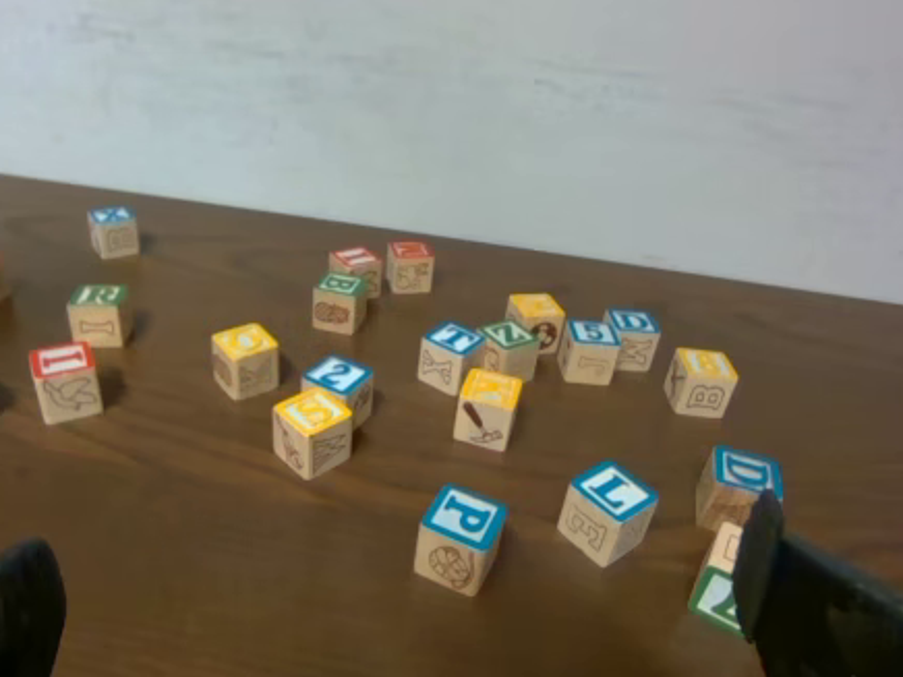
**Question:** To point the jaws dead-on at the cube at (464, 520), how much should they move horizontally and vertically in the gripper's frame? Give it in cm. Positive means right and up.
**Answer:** (2.9, -11.2)

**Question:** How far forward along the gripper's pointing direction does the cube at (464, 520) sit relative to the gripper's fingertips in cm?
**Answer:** 16.0

